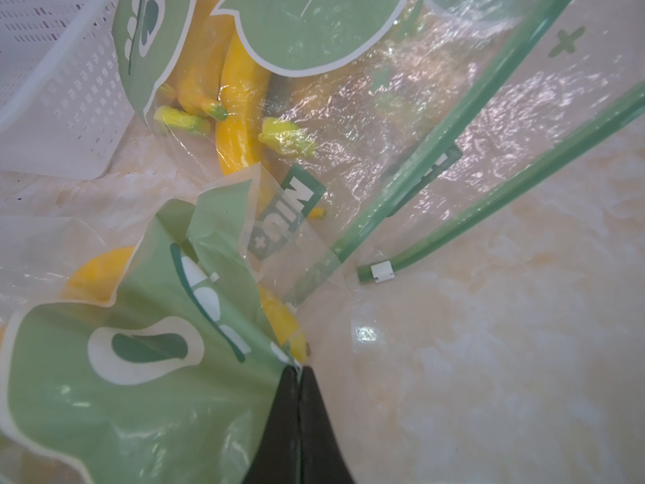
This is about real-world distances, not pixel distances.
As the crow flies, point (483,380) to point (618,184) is 17.2 centimeters.
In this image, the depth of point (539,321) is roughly 19.0 centimeters.
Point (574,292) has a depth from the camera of 19.4 centimeters.
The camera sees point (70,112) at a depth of 20.4 centimeters.
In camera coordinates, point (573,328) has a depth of 18.7 centimeters.
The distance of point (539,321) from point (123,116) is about 40.3 centimeters.
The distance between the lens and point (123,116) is 27.0 centimeters.
